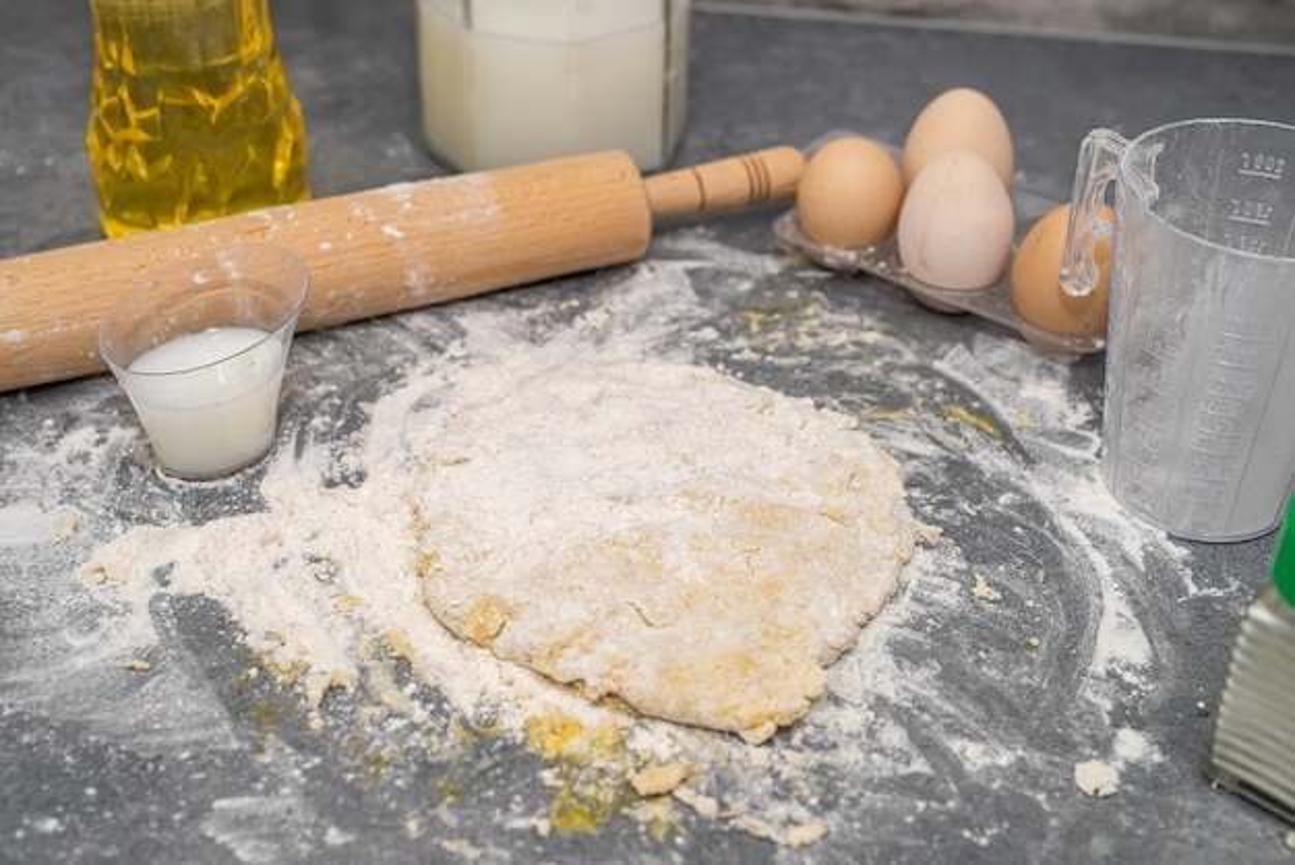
### Tell me the distance between the measuring cup handle at x=1089, y=210 and the egg carton at x=944, y=296. Measure in centimetres.
~9.6 cm

### Estimate the white egg at x=956, y=224's real width, not how big it looks in the image. Measure in centimetres.
~4.6 cm

### Longest visible extent of the egg carton at x=944, y=296, in centimetres?
~14.6 cm

### The measuring cup handle at x=1089, y=210 and the rolling pin handle at x=727, y=183: which is further from the camera?
The rolling pin handle

### will need to grip the rolling pin handle at x=727, y=183, how wide is it
Measure in centimetres.
~2.0 cm

### what depth is the egg carton at x=944, y=296 at
Measure in centimetres.
~89.6 cm

### How much length does the measuring cup handle at x=1089, y=210 have, in centimetres?
~6.3 cm

